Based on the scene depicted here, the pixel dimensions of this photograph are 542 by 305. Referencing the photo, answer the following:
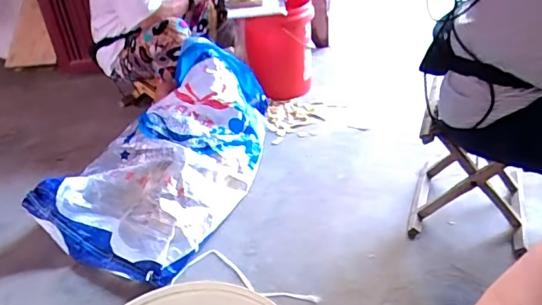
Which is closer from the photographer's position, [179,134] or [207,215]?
[207,215]

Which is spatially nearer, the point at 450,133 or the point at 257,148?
the point at 450,133

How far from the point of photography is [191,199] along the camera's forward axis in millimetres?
1212

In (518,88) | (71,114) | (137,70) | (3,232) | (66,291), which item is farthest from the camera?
(71,114)

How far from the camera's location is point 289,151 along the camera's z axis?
5.191 feet

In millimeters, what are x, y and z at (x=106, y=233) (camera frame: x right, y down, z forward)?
(-422, 209, 1210)

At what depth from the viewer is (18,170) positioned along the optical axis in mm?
1595

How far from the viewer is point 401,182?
1.403 m

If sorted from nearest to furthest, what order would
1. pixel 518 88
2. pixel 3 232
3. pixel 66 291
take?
pixel 518 88, pixel 66 291, pixel 3 232

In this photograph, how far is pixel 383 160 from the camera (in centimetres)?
152.6

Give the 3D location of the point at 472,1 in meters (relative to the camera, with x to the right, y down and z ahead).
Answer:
(0.401, -0.302, 0.938)

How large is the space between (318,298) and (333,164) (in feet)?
1.839

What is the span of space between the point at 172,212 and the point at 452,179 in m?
0.810

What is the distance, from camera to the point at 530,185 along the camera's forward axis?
1286mm

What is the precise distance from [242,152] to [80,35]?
4.038ft

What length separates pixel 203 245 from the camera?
1182mm

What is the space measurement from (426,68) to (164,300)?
70.2 centimetres

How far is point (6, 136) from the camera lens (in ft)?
6.928

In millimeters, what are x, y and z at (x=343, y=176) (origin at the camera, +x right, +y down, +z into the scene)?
(219, 74, 1430)

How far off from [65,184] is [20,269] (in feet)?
0.795

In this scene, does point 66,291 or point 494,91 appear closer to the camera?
point 494,91

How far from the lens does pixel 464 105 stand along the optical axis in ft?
2.929

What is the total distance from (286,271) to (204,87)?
62.0 cm
